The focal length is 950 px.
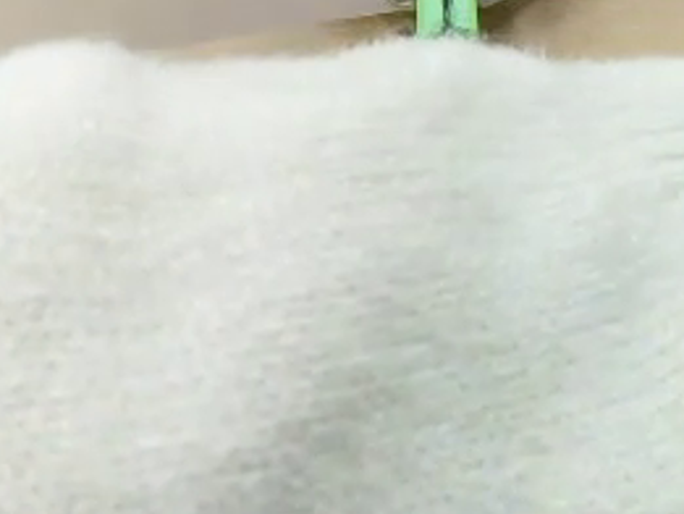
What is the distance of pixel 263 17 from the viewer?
53.1 centimetres

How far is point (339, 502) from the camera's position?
8.3cm

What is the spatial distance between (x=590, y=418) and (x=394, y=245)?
2.7 centimetres

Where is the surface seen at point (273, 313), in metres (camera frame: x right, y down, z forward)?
(-0.006, 0.005, 0.086)

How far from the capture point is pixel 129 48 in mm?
536

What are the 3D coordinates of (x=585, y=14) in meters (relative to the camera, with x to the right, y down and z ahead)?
(0.074, -0.076, 0.283)

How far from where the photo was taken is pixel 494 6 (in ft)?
0.962

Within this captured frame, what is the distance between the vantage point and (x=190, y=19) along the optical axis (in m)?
0.548

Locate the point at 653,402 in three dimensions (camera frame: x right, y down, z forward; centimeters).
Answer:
(3.2, 1.5, 9.5)

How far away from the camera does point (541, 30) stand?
0.281 m

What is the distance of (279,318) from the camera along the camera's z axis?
3.36 inches

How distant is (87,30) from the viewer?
22.25 inches

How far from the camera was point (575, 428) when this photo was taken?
0.092 meters

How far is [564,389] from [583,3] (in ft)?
0.733

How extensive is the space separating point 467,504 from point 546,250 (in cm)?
2.8

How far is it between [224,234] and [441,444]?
0.093 ft

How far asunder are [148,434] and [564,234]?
48 millimetres
